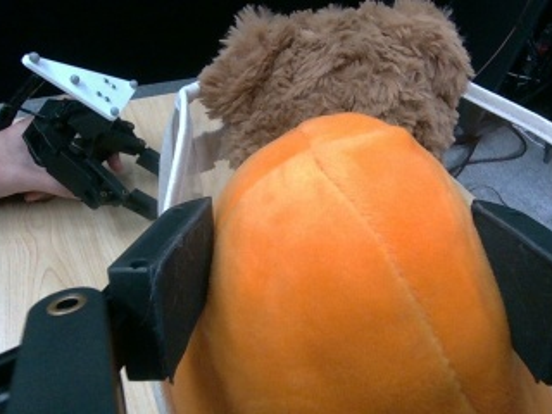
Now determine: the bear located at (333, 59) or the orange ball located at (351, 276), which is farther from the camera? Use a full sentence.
Between the bear located at (333, 59) and the orange ball located at (351, 276), the more distant from the lens is the bear.
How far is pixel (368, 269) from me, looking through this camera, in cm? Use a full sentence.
Pixel (368, 269) is at a depth of 7.3 centimetres.
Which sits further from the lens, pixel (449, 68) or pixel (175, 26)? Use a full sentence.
Of pixel (175, 26) and pixel (449, 68), the one farther from the camera is pixel (175, 26).
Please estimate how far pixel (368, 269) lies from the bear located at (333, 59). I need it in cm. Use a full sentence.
Pixel (368, 269) and the bear located at (333, 59) sit about 13.0 centimetres from each other.
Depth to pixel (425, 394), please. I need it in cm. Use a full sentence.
The distance from the camera to pixel (425, 394) is 7.1 centimetres.
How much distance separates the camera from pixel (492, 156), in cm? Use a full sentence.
From the viewpoint of this photo, pixel (492, 156) is 155.5 centimetres away.
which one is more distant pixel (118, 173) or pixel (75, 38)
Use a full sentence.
Of pixel (118, 173) and pixel (75, 38), the camera is farther from pixel (75, 38).
